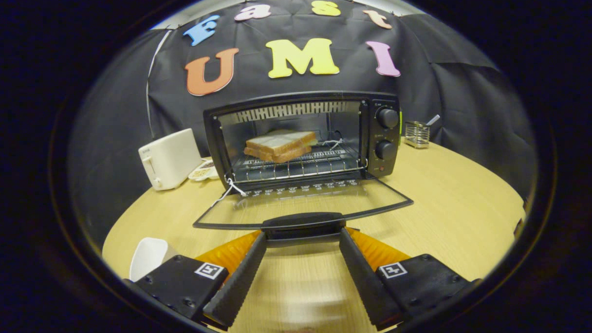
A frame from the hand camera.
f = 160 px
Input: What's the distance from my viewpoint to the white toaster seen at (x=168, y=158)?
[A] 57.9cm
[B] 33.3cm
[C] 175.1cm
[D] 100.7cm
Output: B
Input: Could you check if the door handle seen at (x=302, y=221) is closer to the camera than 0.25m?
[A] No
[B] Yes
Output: B
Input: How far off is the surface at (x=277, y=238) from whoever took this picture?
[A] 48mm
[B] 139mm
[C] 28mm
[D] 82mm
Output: B
